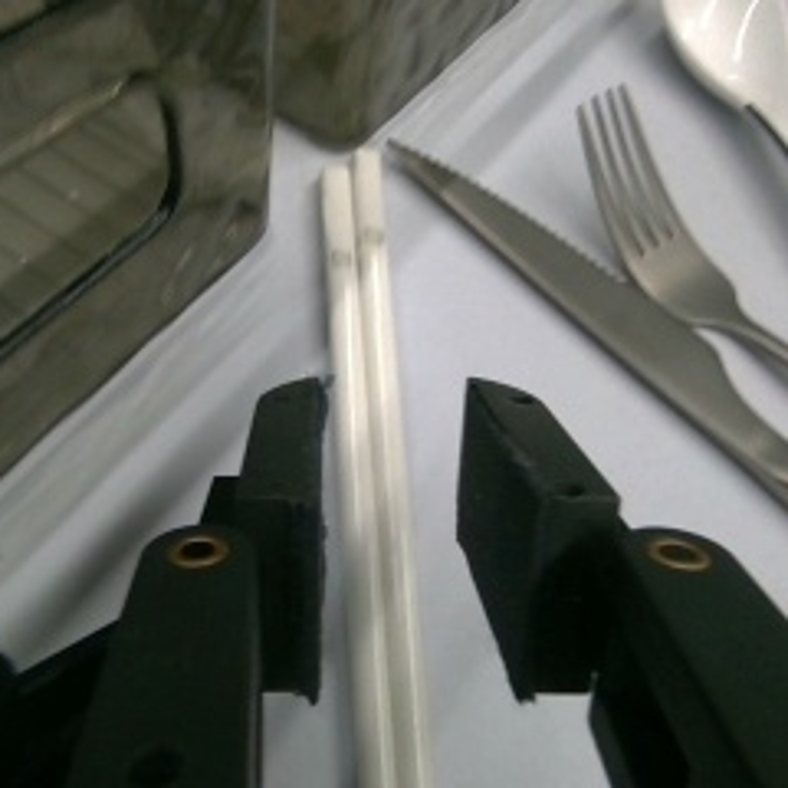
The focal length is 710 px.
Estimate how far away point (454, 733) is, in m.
0.12
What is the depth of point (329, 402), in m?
0.16
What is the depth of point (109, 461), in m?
0.14
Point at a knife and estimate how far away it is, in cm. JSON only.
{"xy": [651, 343], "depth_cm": 16.6}
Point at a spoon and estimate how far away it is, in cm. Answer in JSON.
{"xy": [730, 34], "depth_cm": 21.8}
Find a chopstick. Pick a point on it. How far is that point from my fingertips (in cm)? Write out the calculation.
Where the fingertips would meet: pixel (396, 435), depth: about 11.2 cm
Chopstick: pixel (369, 408), depth: about 15.5 cm
Forward = object depth - fingertip depth = 15.5 - 11.2 = 4.3 cm
Right of the fingertips: about -0.2 cm
Down from the fingertips: about -0.3 cm
Straight-line distance = sqrt(forward^2 + right^2 + down^2) = sqrt(4.3^2 + (-0.2)^2 + (-0.3)^2) = 4.3 cm
